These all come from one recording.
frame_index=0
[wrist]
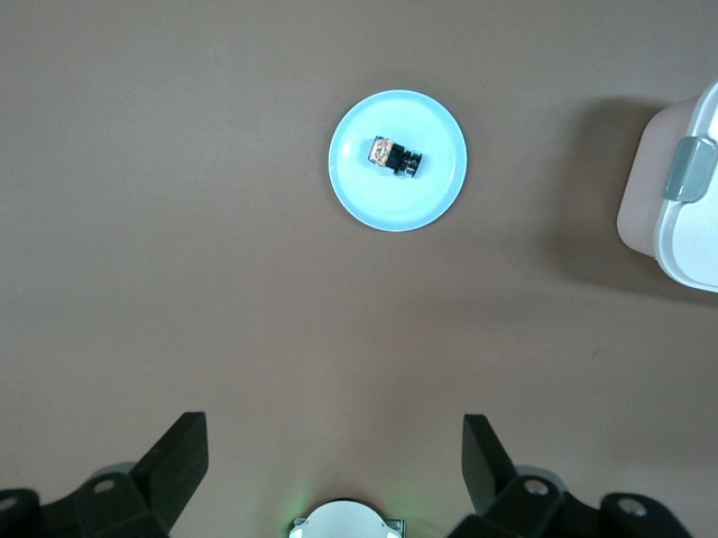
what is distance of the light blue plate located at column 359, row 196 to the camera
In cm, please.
60.8

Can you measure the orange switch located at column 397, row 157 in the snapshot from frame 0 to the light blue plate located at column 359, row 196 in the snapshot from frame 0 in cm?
7.7

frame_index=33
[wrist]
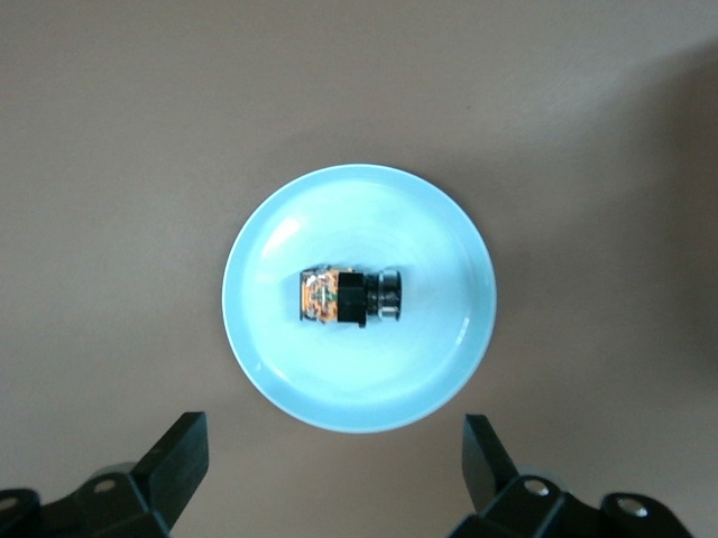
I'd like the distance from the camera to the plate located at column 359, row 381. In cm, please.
31.9

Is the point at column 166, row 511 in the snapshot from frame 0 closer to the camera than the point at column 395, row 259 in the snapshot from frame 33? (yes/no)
yes

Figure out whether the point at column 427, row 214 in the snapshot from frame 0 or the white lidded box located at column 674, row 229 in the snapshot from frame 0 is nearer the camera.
white lidded box located at column 674, row 229 in the snapshot from frame 0

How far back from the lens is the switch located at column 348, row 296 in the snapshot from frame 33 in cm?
28.4

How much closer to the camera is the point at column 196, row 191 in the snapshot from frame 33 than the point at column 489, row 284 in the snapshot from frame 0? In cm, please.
33.2

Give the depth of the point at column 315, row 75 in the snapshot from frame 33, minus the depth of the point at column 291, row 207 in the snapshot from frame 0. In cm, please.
-32.7

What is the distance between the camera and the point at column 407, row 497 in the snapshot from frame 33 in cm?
33.9

